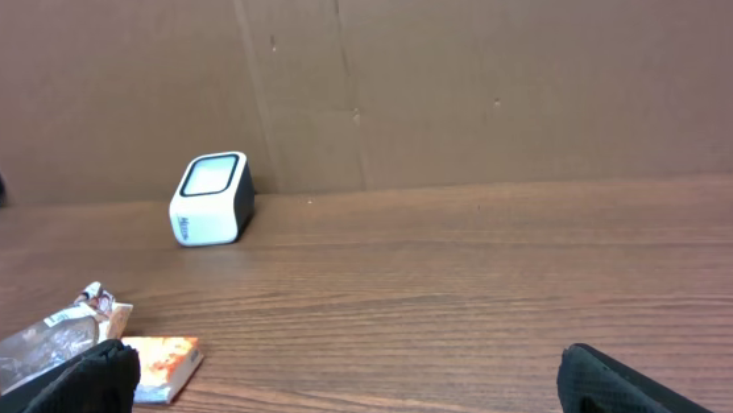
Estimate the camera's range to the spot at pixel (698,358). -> The spot at pixel (698,358) lies at roughly 30.3 cm from the camera.
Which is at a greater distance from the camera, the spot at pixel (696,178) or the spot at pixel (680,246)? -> Comparing the spot at pixel (696,178) with the spot at pixel (680,246), the object at greater depth is the spot at pixel (696,178).
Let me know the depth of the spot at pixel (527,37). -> In this image, the depth of the spot at pixel (527,37) is roughly 52.1 cm.
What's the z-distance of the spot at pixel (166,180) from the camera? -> The z-distance from the camera to the spot at pixel (166,180) is 74.8 cm.
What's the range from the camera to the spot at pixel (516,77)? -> From the lens, the spot at pixel (516,77) is about 54.5 cm away.
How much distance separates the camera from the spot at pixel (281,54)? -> The spot at pixel (281,54) appears at a camera distance of 59.7 cm.
